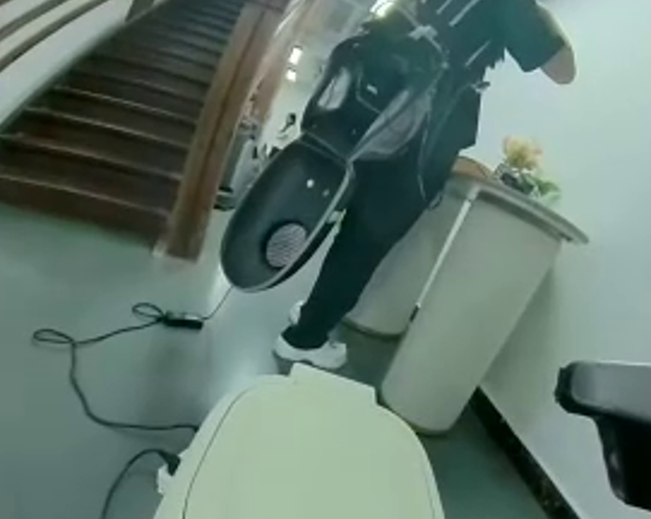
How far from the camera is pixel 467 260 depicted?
96.8 centimetres

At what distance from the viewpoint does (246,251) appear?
3.510 ft

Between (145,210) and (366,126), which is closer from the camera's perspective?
(366,126)

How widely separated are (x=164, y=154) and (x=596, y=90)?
2205 mm

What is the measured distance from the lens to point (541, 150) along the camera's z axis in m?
1.378

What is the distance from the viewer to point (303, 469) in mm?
247

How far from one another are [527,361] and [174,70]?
3004 mm

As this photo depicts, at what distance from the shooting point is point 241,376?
1051 millimetres

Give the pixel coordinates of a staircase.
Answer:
(97, 99)

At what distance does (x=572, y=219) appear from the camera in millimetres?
1174

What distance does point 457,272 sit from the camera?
986 mm

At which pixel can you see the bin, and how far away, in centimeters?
(287, 498), 21.4 centimeters

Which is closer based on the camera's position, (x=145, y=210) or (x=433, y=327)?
(x=433, y=327)

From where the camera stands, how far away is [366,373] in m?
1.300

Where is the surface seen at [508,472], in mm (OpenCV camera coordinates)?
(595, 685, 947)

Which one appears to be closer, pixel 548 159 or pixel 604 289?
pixel 604 289

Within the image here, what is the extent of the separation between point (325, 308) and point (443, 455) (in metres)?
0.605

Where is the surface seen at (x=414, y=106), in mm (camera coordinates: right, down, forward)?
(209, -396, 926)

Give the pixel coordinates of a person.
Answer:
(469, 20)

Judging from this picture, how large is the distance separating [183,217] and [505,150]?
1431mm
